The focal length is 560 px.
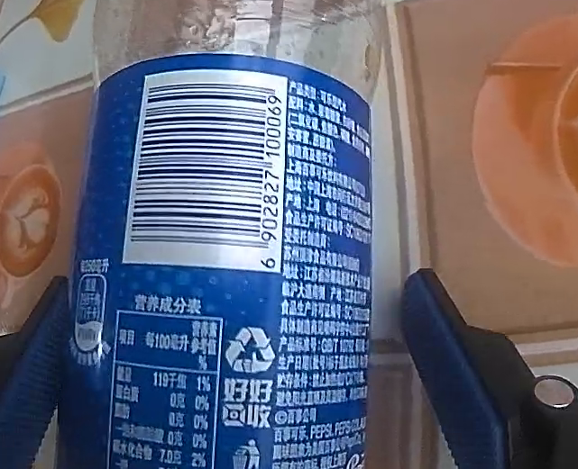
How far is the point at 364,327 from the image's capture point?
109mm

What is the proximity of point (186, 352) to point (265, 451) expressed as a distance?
0.072ft

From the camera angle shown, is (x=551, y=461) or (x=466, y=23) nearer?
(x=551, y=461)

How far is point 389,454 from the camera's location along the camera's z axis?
0.114 metres

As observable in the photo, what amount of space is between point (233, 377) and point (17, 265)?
0.400ft

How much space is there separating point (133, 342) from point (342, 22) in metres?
0.079

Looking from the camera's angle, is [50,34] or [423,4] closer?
[423,4]

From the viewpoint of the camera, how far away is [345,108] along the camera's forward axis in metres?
0.110

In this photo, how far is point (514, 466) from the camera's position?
0.241ft

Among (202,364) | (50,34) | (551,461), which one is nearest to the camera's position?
(551,461)

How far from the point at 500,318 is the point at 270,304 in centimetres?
4.8

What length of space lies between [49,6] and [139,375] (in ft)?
0.600

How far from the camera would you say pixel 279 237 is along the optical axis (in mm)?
97

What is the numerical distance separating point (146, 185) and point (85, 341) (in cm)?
3.2

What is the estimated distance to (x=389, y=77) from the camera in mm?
131

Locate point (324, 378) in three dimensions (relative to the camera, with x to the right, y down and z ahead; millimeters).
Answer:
(7, 26, 99)

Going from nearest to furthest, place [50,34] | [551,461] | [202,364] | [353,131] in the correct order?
[551,461]
[202,364]
[353,131]
[50,34]

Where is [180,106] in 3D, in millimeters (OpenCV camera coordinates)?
(-20, -23, 99)

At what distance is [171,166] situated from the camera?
9.8cm

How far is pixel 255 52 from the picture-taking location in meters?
0.102

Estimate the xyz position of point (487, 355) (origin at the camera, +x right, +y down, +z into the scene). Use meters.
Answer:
(0.034, 0.021, 0.091)

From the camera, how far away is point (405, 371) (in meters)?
0.117

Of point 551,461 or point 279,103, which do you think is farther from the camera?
point 279,103
